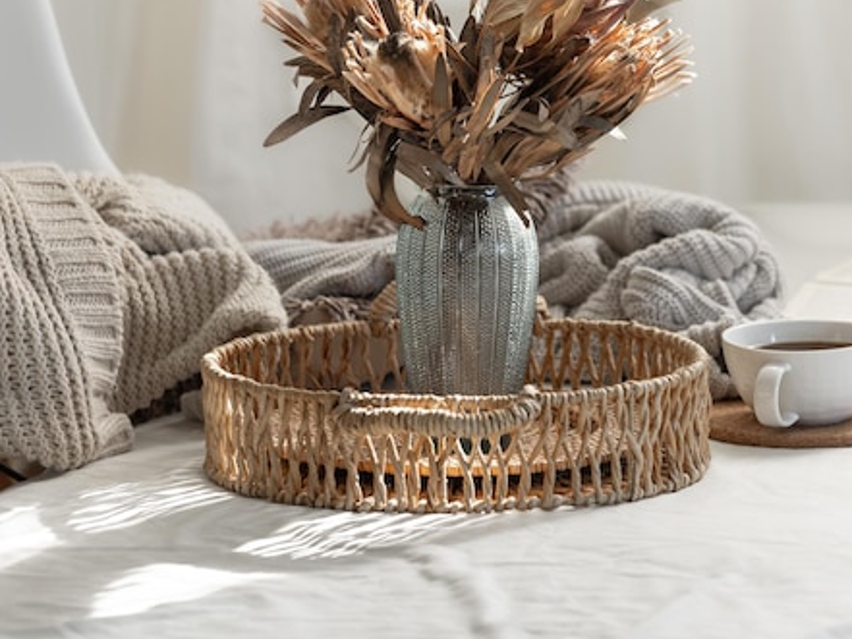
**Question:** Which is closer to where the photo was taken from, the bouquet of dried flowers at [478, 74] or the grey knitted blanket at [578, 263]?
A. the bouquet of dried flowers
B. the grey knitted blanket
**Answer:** A

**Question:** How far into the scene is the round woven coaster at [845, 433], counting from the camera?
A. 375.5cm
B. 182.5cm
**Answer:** B

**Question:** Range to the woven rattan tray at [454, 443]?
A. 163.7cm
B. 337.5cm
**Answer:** A

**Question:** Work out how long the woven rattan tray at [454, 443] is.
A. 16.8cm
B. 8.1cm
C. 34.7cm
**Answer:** C

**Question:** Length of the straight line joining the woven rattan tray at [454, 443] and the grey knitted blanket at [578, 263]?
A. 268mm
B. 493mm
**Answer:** B

